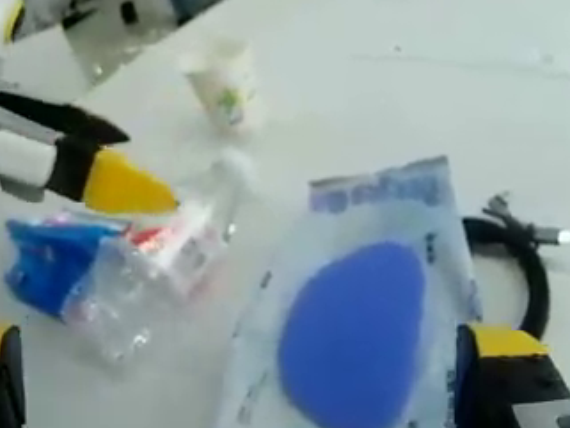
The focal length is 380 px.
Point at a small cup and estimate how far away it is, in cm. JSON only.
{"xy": [221, 71], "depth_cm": 34.2}
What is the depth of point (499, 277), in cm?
17.9
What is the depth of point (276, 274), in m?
0.225
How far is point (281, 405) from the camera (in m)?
0.159
